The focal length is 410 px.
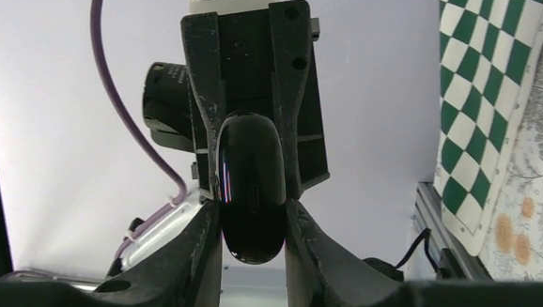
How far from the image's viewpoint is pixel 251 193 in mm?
126

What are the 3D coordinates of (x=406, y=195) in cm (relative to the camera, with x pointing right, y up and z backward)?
(25.7, -8.1, -78.5)

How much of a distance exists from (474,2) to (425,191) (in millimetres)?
339

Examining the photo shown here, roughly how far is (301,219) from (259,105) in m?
0.125

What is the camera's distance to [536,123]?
36.0 cm

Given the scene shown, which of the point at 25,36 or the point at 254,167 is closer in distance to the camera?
the point at 254,167

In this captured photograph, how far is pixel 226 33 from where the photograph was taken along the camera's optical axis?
0.235 m

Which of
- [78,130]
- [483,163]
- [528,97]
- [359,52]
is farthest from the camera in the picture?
[78,130]

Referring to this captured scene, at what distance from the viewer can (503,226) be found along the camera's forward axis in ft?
1.363

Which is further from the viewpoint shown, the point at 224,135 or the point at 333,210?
the point at 333,210

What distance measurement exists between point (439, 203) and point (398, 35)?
289 millimetres

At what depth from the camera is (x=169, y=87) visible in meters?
0.309

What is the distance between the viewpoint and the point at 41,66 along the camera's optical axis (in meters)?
0.795

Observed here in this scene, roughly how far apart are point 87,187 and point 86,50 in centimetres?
29.7

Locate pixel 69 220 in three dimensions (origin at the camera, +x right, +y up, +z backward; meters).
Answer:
(-0.465, -0.153, -0.911)

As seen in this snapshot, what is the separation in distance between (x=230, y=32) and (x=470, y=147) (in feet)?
1.240

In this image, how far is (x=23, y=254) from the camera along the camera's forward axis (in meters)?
0.963

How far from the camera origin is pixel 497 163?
0.433 meters

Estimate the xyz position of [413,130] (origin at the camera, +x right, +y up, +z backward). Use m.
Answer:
(0.256, 0.040, -0.741)

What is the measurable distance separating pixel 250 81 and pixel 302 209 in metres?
0.122

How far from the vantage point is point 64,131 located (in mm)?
837

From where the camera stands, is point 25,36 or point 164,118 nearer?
point 164,118

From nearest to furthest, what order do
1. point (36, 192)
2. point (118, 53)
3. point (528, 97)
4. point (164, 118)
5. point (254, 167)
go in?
point (254, 167), point (164, 118), point (528, 97), point (118, 53), point (36, 192)
